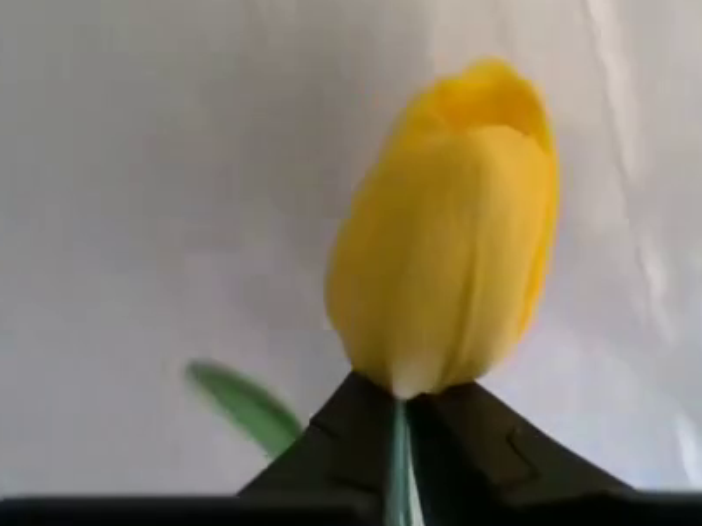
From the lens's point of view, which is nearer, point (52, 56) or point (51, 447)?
point (52, 56)

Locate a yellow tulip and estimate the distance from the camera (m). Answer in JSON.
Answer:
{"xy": [447, 230], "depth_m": 0.088}

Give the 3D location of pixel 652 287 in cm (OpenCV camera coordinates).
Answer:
(7.4, 0.6, 13.9)

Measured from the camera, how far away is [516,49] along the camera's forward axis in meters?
0.120

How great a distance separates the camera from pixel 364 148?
127mm

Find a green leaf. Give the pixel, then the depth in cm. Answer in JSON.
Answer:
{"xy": [244, 408], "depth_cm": 15.3}

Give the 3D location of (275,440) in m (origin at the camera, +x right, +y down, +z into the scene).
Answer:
(-0.021, 0.049, 0.156)

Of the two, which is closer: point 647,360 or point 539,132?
point 539,132

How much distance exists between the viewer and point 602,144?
126 millimetres

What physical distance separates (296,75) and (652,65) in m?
0.076

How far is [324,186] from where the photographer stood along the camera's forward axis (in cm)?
13.0

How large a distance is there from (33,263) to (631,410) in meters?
0.160

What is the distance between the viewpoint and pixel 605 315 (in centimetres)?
14.1

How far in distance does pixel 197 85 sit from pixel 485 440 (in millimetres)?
95

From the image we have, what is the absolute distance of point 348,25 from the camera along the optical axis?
11.8 centimetres

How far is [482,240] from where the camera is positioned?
0.293ft

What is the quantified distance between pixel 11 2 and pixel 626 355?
0.164m

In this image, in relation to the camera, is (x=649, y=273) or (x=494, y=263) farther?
(x=649, y=273)

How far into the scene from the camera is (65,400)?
152 millimetres
